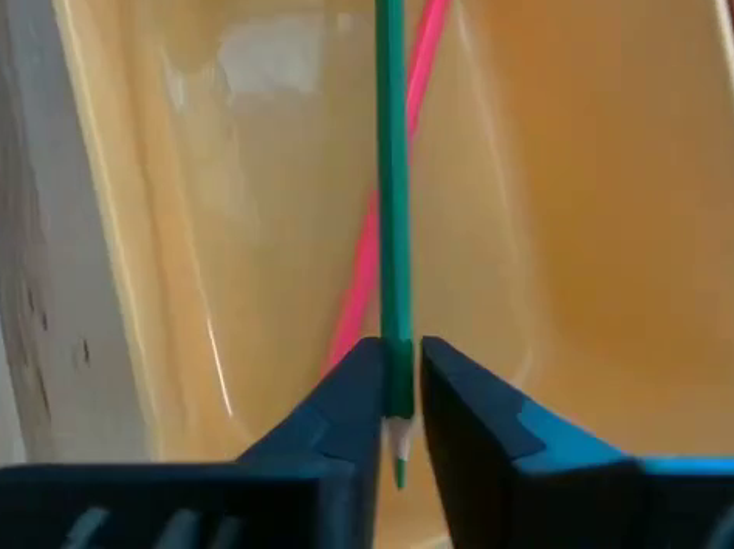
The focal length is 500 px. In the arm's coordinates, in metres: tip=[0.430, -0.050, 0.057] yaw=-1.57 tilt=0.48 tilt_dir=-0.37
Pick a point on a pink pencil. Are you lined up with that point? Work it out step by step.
Pink pencil: at (432, 28)
Going straight down, the gripper lands at: (354, 342)
Offset right in the picture ≈ 0.027 m
Offset up in the picture ≈ 0.111 m
Picture right, in the arm's axes = (cos(yaw), sin(yaw)) = (cos(-1.57), sin(-1.57)) = (0.001, -1.000)
Picture up, in the arm's axes = (-sin(yaw), cos(yaw)) = (1.000, 0.001)
Move = offset right * picture right + offset up * picture up = 0.027 * (0.001, -1.000) + 0.111 * (1.000, 0.001) = (0.111, -0.027) m
New position = tip + move = (0.430, -0.050) + (0.111, -0.027) = (0.541, -0.077) m
Distance to move = sqrt(0.111^2 + (-0.027)^2) = 0.114 m
Lined up (within 0.02 m)? 0.114 >= 0.02, so no
